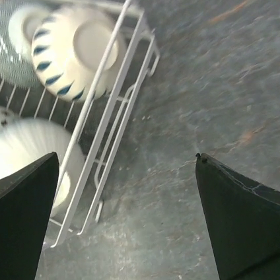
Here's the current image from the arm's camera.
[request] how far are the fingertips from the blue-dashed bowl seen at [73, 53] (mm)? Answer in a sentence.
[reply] The separation between the fingertips and the blue-dashed bowl seen at [73, 53] measures 156mm.
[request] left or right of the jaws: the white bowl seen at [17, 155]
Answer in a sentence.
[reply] From the hand's current position, the white bowl seen at [17, 155] is to the left.
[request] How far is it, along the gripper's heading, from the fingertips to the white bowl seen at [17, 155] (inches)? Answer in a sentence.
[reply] Ignoring sideways offset, the white bowl seen at [17, 155] is ahead of the fingertips along the tool axis by 2.3in.
